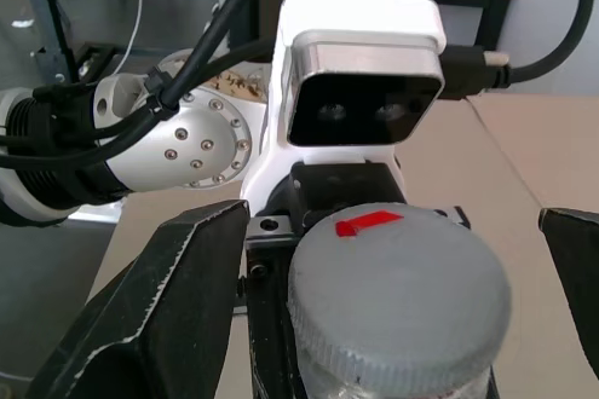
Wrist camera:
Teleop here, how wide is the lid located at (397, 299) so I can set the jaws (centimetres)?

around 4.4 cm

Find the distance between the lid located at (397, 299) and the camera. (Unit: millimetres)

around 92 mm

